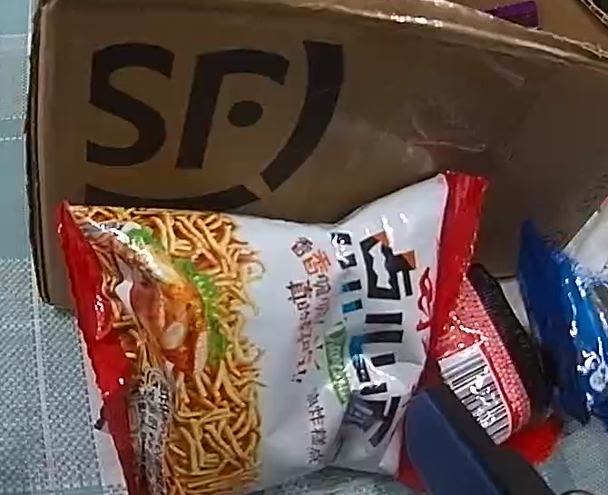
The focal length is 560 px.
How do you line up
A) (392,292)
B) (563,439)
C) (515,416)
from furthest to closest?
(563,439), (515,416), (392,292)

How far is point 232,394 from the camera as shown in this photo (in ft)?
0.357

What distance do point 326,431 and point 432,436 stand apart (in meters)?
0.028

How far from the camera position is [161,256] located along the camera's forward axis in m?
0.107

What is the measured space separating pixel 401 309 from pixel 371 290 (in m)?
0.010

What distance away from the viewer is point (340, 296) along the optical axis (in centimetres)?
11.7

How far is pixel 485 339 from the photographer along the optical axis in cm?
16.0

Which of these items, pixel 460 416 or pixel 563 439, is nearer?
pixel 460 416

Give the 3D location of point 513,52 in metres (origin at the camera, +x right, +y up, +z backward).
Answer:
(0.054, 0.046, -0.126)

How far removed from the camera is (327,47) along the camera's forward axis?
10.9 centimetres

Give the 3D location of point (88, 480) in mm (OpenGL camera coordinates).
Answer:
(-52, -60, -126)

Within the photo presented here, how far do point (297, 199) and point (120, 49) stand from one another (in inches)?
2.46

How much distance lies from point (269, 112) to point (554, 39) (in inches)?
3.15

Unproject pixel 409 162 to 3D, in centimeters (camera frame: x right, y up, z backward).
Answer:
(2.9, 2.2, -14.6)

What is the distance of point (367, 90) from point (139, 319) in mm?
69

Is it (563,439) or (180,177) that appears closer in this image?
(180,177)

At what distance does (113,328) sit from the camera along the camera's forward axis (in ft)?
0.367

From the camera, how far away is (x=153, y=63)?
98mm

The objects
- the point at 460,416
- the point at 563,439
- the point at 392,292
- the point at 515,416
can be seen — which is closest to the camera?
the point at 460,416

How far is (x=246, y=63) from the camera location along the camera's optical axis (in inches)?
4.15

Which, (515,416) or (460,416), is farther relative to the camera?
(515,416)

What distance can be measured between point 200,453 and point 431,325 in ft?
0.207

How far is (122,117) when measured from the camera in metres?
0.106
